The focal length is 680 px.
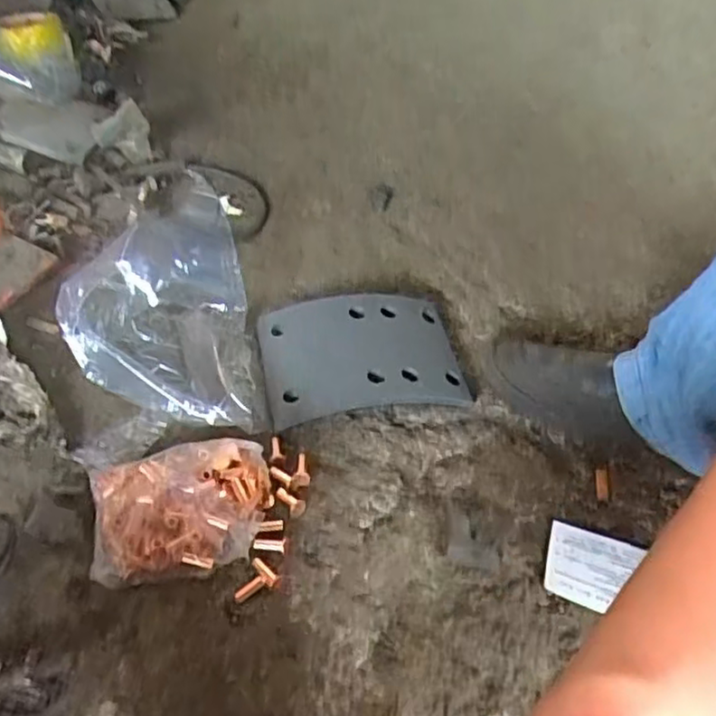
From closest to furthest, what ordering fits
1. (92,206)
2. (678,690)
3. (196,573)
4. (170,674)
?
(678,690), (170,674), (196,573), (92,206)

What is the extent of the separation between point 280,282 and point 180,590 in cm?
36.5

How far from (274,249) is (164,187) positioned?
0.622 feet

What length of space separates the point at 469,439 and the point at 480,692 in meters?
0.218

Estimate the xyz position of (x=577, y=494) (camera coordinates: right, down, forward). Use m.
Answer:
(0.186, 0.116, 0.579)

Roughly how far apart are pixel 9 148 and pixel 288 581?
0.667 meters

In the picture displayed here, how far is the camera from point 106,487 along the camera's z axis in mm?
530

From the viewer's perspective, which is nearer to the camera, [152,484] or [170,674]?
[170,674]

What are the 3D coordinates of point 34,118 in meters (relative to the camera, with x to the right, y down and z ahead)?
(-0.409, -0.302, 0.861)

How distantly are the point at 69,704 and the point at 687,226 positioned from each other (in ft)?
2.907

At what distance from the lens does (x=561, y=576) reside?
51.9cm

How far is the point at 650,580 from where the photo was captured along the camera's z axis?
297mm

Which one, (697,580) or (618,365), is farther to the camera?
(618,365)

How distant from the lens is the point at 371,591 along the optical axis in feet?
1.642

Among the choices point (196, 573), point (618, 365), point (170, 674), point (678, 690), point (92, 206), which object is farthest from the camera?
point (92, 206)

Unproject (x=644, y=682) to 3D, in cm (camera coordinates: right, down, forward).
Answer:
(11.1, 12.6, 26.4)

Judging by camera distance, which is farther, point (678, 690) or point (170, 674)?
point (170, 674)

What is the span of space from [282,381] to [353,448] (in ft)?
0.288

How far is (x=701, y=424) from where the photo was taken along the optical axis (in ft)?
1.682

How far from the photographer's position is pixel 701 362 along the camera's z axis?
46.8cm

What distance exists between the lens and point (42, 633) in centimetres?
47.3

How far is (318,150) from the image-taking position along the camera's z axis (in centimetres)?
91.2

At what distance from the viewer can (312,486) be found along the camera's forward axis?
0.558m
